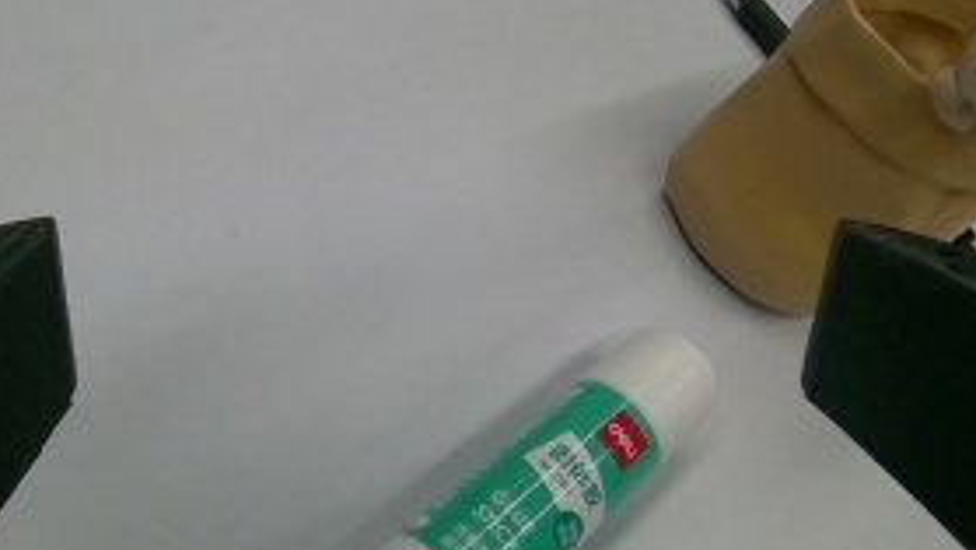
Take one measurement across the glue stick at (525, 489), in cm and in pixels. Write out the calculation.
Real size ≈ 2.3 cm
Edge pixels: (498, 457), (574, 548)
Size in pixels = √((574 − 498)² + (548 − 457)²) = 119 px
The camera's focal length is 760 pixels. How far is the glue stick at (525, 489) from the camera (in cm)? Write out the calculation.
Distance = focal length × real size / size in pixels = 760 × 2.3 / 119 = 14.7 cm
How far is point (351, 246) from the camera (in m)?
0.207
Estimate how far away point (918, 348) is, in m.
0.079
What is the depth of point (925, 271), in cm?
7.8
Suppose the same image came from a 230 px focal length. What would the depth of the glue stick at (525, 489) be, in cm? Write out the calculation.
Distance = focal length × real size / size in pixels = 230 × 2.3 / 119 = 4.4 cm
